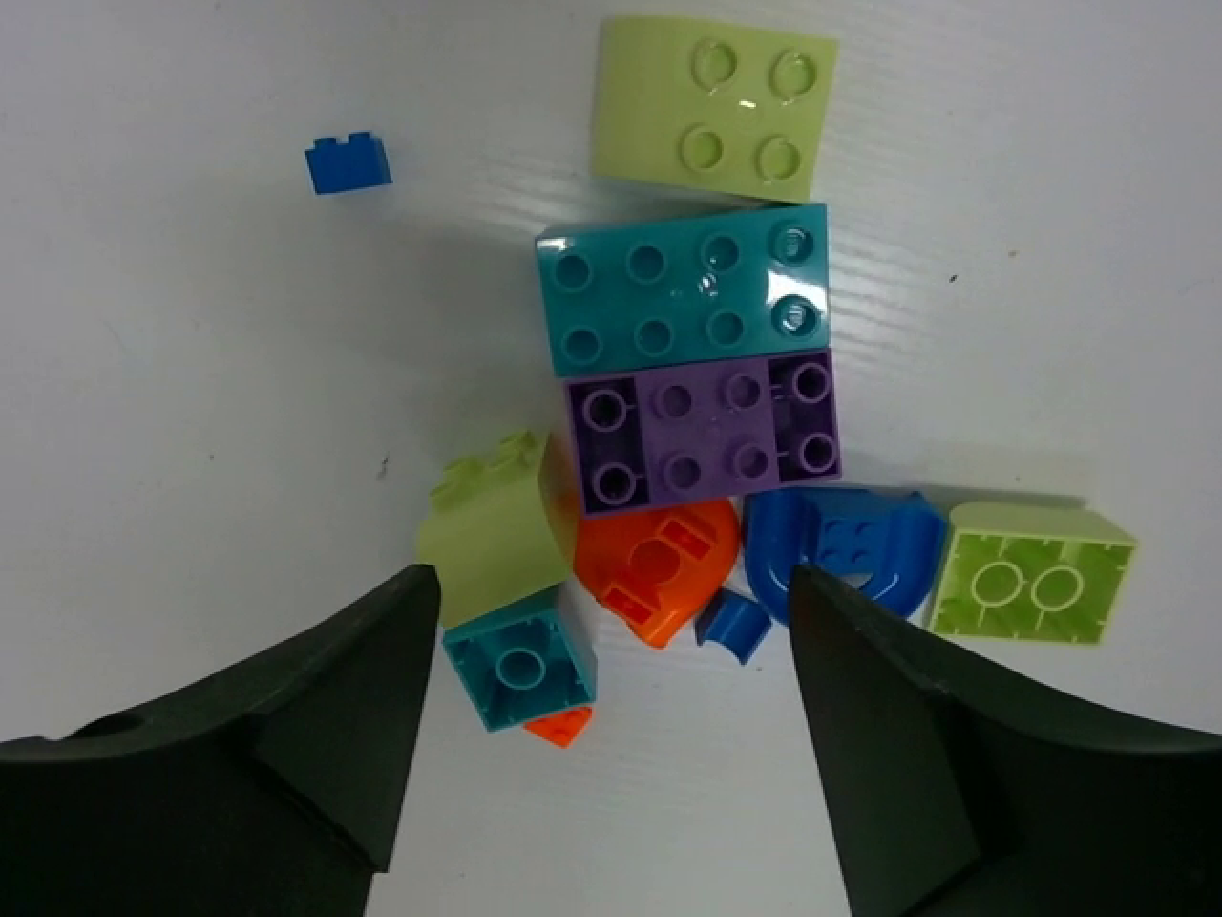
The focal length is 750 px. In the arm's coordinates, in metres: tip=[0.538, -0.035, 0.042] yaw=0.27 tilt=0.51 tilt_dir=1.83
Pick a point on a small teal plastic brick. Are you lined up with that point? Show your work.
Small teal plastic brick: pixel (524, 660)
Going straight down, the gripper lands at: (611, 528)
Gap right in the picture ≈ -0.024 m
Gap up in the picture ≈ -0.047 m
Picture right, in the arm's axes = (cos(yaw), sin(yaw)) = (cos(0.27), sin(0.27)) = (0.964, 0.267)
Picture up, in the arm's axes = (-sin(yaw), cos(yaw)) = (-0.267, 0.964)
Move = gap right * picture right + gap up * picture up = -0.024 * (0.964, 0.267) + (-0.047) * (-0.267, 0.964) = (-0.011, -0.052) m
New position = tip + move = (0.538, -0.035) + (-0.011, -0.052) = (0.527, -0.087) m
Length of the move = sqrt((-0.011)^2 + (-0.052)^2) = 0.053 m
Lined up (within 0.02 m)? 0.053 >= 0.02, so no
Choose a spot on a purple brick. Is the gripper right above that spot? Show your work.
Purple brick: pixel (722, 428)
Going straight down, the gripper lands at: (611, 528)
Gap right in the picture ≈ 0.025 m
Gap up in the picture ≈ 0.022 m
Picture right, in the arm's axes = (cos(yaw), sin(yaw)) = (cos(0.27), sin(0.27)) = (0.964, 0.267)
Picture up, in the arm's axes = (-sin(yaw), cos(yaw)) = (-0.267, 0.964)
Move = gap right * picture right + gap up * picture up = 0.025 * (0.964, 0.267) + 0.022 * (-0.267, 0.964) = (0.018, 0.028) m
New position = tip + move = (0.538, -0.035) + (0.018, 0.028) = (0.556, -0.007) m
Length of the move = sqrt(0.018^2 + 0.028^2) = 0.033 m
Lined up (within 0.02 m)? 0.033 >= 0.02, so no
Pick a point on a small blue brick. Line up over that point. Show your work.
Small blue brick: pixel (340, 167)
Going straight down, the gripper lands at: (611, 528)
Gap right in the picture ≈ -0.059 m
Gap up in the picture ≈ 0.078 m
Picture right, in the arm's axes = (cos(yaw), sin(yaw)) = (cos(0.27), sin(0.27)) = (0.964, 0.267)
Picture up, in the arm's axes = (-sin(yaw), cos(yaw)) = (-0.267, 0.964)
Move = gap right * picture right + gap up * picture up = -0.059 * (0.964, 0.267) + 0.078 * (-0.267, 0.964) = (-0.078, 0.059) m
New position = tip + move = (0.538, -0.035) + (-0.078, 0.059) = (0.460, 0.024) m
Length of the move = sqrt((-0.078)^2 + 0.059^2) = 0.098 m
Lined up already (within 0.02 m)? 0.098 >= 0.02, so no
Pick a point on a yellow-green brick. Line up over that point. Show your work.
Yellow-green brick: pixel (715, 106)
Going straight down, the gripper lands at: (611, 528)
Gap right in the picture ≈ 0.021 m
Gap up in the picture ≈ 0.089 m
Picture right, in the arm's axes = (cos(yaw), sin(yaw)) = (cos(0.27), sin(0.27)) = (0.964, 0.267)
Picture up, in the arm's axes = (-sin(yaw), cos(yaw)) = (-0.267, 0.964)
Move = gap right * picture right + gap up * picture up = 0.021 * (0.964, 0.267) + 0.089 * (-0.267, 0.964) = (-0.004, 0.091) m
New position = tip + move = (0.538, -0.035) + (-0.004, 0.091) = (0.534, 0.056) m
Length of the move = sqrt((-0.004)^2 + 0.091^2) = 0.091 m
Lined up already (within 0.02 m)? 0.091 >= 0.02, so no
